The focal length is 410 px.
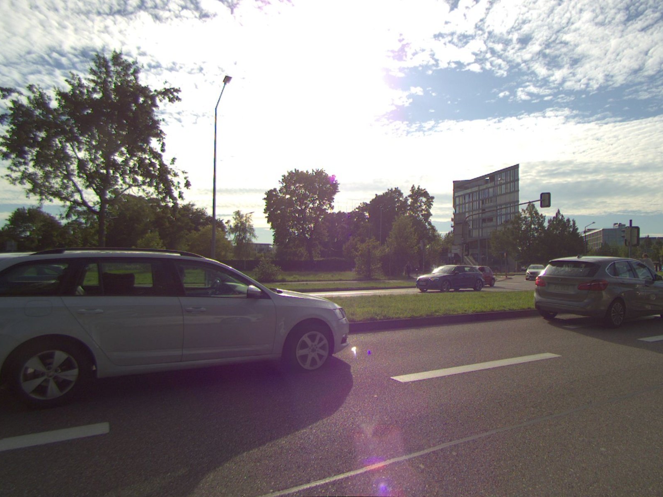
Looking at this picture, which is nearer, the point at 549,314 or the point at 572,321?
the point at 572,321

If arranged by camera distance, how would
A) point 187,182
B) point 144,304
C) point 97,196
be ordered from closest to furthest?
1. point 144,304
2. point 97,196
3. point 187,182

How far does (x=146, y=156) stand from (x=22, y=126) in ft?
15.3

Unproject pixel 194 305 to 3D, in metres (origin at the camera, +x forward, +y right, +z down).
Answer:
(4.58, -1.50, 0.61)

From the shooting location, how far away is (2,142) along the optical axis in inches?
658

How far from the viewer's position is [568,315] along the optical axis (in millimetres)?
9854

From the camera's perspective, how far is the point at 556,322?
9032 millimetres

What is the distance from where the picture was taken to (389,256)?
130 ft

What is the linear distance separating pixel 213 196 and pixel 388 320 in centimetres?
1619

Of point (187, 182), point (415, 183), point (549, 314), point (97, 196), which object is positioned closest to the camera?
point (549, 314)

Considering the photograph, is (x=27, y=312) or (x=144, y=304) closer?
(x=27, y=312)

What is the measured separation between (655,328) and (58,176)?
2362 centimetres

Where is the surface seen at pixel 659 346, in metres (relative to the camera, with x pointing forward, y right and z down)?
(6.70, 5.62, 1.60)

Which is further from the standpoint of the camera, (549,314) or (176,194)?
(176,194)

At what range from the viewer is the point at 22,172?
758 inches

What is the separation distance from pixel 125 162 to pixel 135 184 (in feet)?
4.12

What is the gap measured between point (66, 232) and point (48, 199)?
5.99 feet

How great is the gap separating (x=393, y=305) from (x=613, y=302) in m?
4.91

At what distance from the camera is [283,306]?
507 centimetres

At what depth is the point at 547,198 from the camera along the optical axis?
2737 cm

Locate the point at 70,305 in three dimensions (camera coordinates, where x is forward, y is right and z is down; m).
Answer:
(4.07, -2.51, 0.53)

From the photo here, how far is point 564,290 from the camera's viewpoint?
348 inches

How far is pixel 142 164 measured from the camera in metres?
20.8
